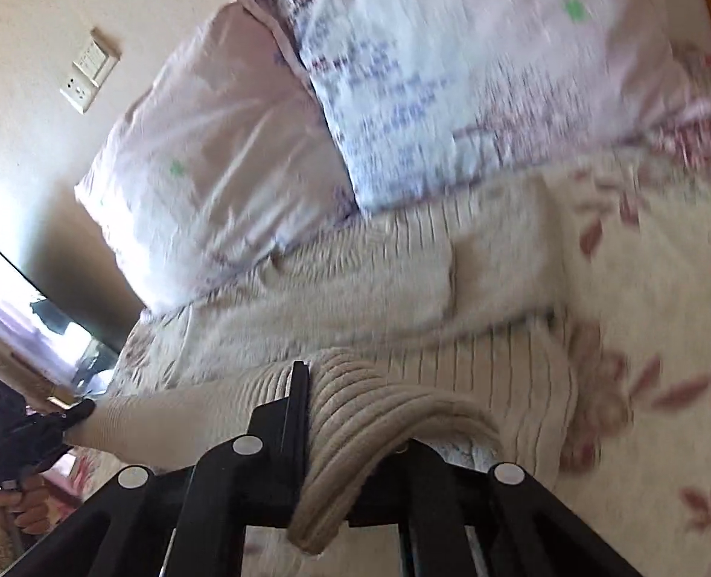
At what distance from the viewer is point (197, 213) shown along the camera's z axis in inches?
18.31

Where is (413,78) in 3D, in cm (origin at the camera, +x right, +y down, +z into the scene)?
(5.9, -19.7, 30.9)

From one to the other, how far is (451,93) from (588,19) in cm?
15.5

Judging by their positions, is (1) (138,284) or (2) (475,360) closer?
(2) (475,360)

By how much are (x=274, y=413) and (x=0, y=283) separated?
2976 mm

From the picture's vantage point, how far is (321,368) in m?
0.111

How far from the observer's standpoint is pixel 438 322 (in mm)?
275

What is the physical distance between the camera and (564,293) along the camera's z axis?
222mm

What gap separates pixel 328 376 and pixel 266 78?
0.400 meters

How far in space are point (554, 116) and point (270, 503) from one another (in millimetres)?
339

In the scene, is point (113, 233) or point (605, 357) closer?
point (605, 357)

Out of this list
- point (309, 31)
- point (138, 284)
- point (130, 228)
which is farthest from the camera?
point (138, 284)

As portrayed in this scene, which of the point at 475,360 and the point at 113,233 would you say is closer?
the point at 475,360

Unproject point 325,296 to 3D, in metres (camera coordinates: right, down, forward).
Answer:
(-0.032, 0.008, 0.395)

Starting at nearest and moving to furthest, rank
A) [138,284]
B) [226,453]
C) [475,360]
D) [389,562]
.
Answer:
[226,453], [389,562], [475,360], [138,284]

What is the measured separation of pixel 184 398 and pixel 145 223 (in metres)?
0.391

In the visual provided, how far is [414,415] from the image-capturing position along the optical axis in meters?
0.091

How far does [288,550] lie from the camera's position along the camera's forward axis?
21.2 cm

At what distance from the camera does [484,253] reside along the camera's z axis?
28.4 centimetres

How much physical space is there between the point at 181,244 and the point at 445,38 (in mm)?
441

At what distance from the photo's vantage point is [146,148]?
42.7 centimetres

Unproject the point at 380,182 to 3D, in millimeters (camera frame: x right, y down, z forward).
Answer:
(28, -114, 391)

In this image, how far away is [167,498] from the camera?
6.5 cm
